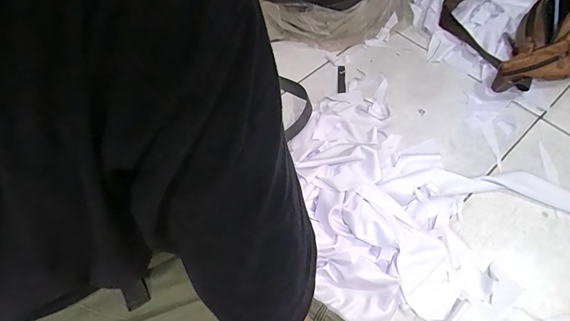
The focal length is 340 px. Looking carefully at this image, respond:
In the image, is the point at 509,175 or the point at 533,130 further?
the point at 533,130

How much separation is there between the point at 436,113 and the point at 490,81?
0.153m

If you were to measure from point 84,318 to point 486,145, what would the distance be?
2.251ft

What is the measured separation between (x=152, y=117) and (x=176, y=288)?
0.988 ft

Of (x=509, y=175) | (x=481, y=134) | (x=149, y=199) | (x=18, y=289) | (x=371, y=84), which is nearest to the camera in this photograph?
(x=149, y=199)

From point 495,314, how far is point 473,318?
0.112ft

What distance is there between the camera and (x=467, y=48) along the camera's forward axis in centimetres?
73.5

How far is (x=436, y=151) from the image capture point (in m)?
0.619

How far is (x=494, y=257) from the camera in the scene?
1.707ft

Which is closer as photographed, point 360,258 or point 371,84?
point 360,258

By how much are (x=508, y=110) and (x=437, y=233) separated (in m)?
0.321

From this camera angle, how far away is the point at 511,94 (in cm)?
68.7

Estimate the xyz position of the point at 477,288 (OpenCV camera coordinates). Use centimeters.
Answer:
(28.4, 18.9, 49.7)

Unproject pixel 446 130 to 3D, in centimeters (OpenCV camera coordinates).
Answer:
(31.4, -5.9, 65.2)

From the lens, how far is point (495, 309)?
0.486 metres

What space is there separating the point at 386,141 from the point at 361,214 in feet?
0.620

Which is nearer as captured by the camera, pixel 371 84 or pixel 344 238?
pixel 344 238

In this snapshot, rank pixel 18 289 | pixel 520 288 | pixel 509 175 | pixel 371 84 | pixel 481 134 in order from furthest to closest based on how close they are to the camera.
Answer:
pixel 371 84
pixel 481 134
pixel 509 175
pixel 520 288
pixel 18 289

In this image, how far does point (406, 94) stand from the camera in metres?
0.717

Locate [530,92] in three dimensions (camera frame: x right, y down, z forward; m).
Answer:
(0.501, -0.140, 0.685)

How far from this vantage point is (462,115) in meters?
0.668

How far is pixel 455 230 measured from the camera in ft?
1.776

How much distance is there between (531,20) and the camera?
0.693 meters
